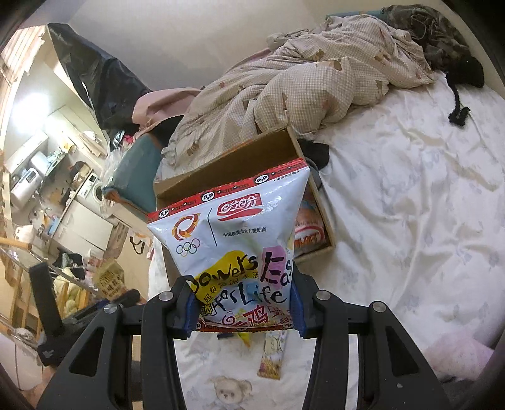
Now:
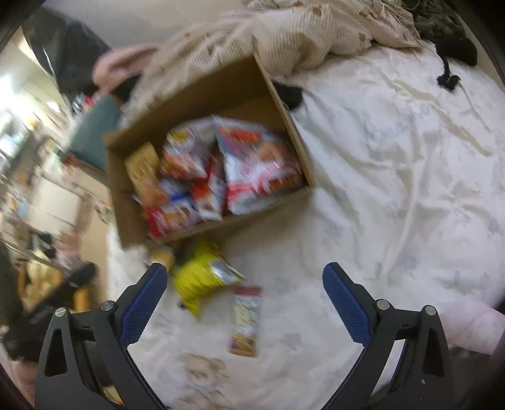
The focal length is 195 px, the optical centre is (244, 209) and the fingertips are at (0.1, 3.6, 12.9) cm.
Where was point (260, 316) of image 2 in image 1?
[286, 346]
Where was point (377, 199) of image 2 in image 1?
[388, 249]
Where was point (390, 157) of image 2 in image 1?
[401, 210]
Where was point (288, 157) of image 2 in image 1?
[312, 219]
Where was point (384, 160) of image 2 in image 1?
[396, 213]
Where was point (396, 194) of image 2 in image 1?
[404, 244]
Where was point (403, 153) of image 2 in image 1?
[413, 205]
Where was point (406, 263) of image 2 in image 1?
[410, 302]
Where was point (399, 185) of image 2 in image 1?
[407, 235]
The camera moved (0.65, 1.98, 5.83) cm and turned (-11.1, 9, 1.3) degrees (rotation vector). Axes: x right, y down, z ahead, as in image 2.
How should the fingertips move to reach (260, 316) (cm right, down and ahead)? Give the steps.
Same point in image 1: (286, 346)
Lens distortion: too large to triangulate
Depth by eye ~ 21.4 cm
Right of the camera ~ 2.0 cm
Down from the camera ~ 13.2 cm
Offset = (right, down, depth) - fingertips = (2.0, 13.2, 21.4) - (0.1, 3.6, 12.9) = (1.9, 9.6, 8.5) cm
Between the fingers? no
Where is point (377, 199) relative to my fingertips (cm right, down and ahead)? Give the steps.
Same point in image 1: (388, 249)
Lens distortion: too large to triangulate
Depth by eye ~ 20.2 cm
Right of the camera ~ 16.6 cm
Down from the camera ~ -1.2 cm
Offset = (right, down, depth) - fingertips = (16.6, -1.2, 20.2) - (0.1, 3.6, 12.9) = (16.5, -4.8, 7.3) cm
Between the fingers? no
